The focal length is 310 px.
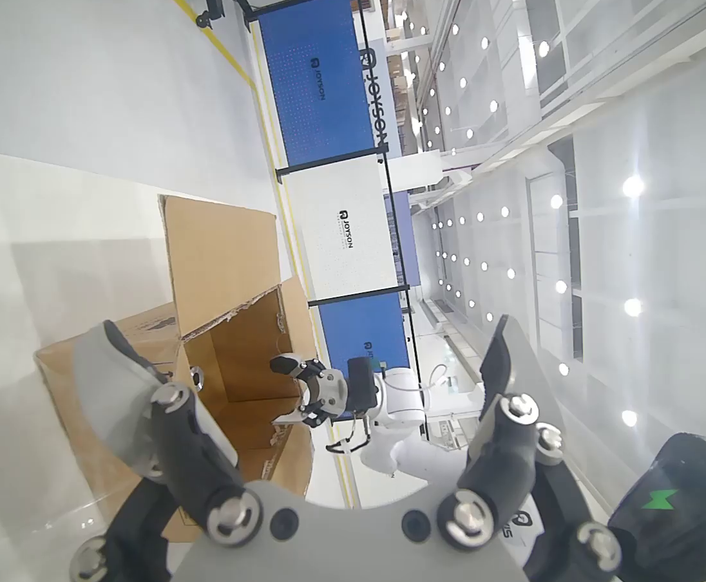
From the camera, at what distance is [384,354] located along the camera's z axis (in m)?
2.74

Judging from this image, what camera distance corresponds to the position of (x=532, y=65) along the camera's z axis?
14.781 feet

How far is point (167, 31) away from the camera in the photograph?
1523mm

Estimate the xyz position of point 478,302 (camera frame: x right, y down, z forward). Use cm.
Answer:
(296.1, 28.0, 723.1)

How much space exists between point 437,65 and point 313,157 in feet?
19.89

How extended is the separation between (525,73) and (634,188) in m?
2.43

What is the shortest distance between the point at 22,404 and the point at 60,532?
0.424 ft

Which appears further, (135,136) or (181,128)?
(181,128)

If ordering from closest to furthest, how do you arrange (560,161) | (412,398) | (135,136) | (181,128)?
(412,398) < (135,136) < (181,128) < (560,161)

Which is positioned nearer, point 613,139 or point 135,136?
point 135,136

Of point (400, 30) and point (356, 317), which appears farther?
point (400, 30)

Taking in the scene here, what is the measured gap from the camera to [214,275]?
28.5 cm

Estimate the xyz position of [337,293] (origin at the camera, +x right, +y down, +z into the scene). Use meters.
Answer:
(-0.136, 0.026, 2.668)

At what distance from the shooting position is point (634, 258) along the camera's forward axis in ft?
11.66

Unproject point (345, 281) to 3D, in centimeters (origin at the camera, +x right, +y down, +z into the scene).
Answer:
(-6.3, -7.8, 264.1)

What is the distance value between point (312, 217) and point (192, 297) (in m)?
2.53

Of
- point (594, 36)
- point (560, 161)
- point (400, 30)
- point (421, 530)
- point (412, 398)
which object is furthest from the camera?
point (400, 30)

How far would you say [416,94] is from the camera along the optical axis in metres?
7.12

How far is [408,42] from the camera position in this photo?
6.50 meters

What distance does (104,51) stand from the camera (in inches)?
42.62

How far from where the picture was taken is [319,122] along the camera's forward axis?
2489 millimetres

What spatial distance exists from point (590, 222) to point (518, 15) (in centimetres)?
316.8

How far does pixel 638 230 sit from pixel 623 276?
23.92 inches
